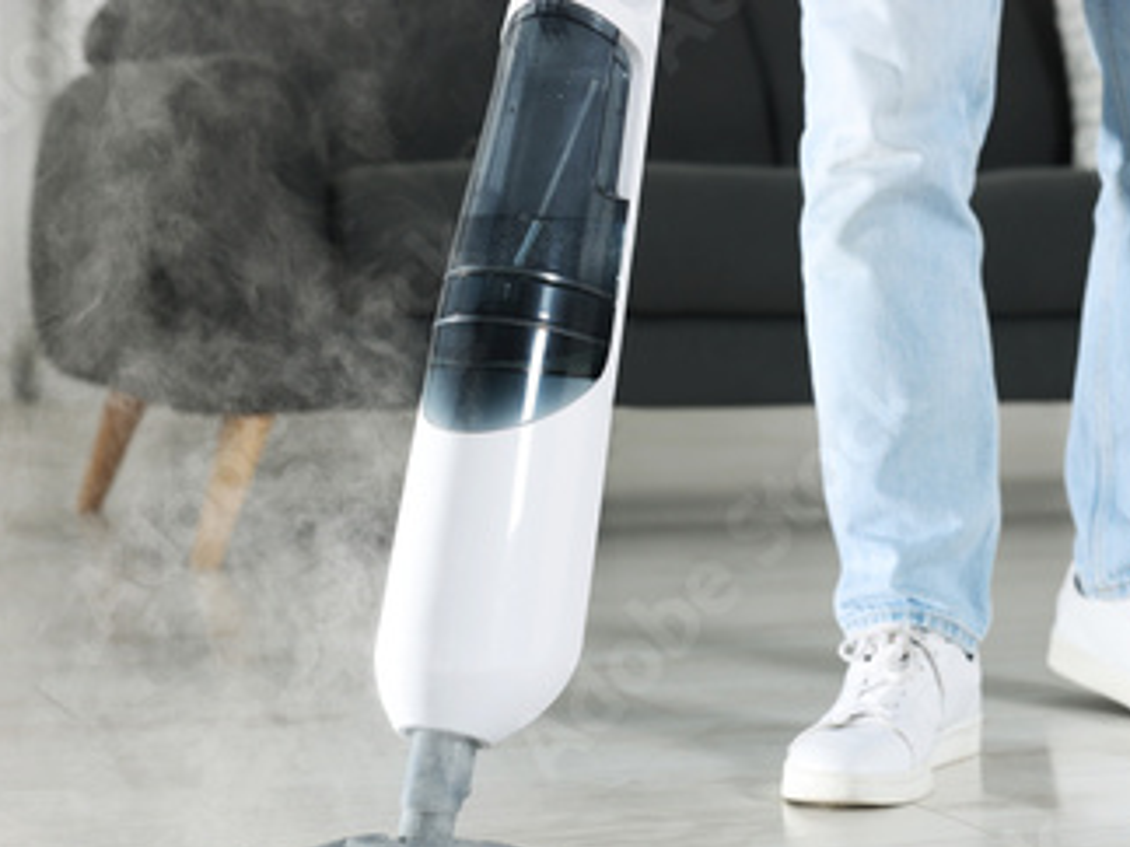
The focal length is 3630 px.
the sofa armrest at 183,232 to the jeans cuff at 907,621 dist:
141 centimeters
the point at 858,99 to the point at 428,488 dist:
74 centimeters
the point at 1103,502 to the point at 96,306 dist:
158 centimeters
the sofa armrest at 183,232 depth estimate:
407 centimeters
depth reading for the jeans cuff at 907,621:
297 centimeters
